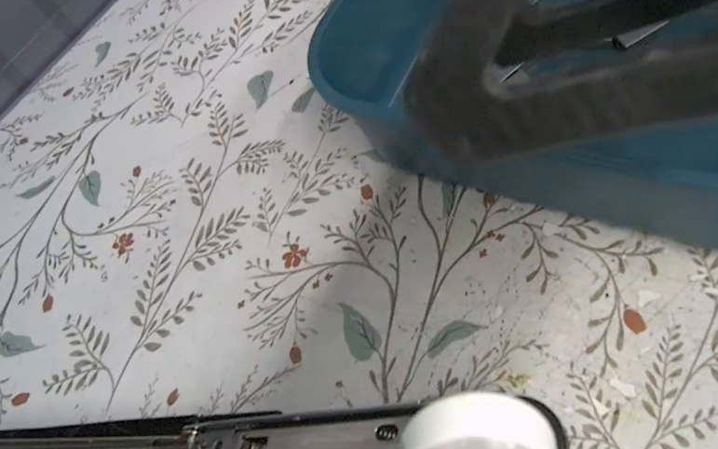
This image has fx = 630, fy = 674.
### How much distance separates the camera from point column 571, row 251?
0.27 m or so.

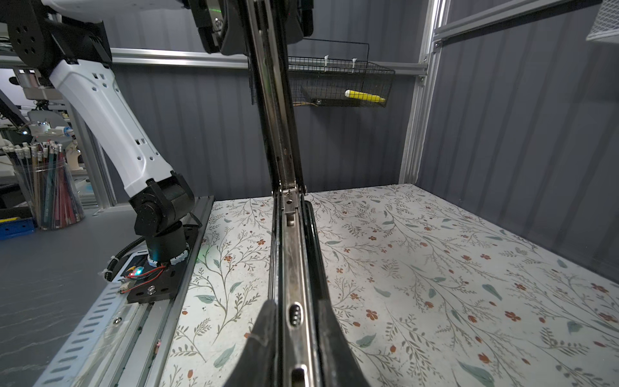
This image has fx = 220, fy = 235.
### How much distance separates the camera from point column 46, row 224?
0.51 m or so.

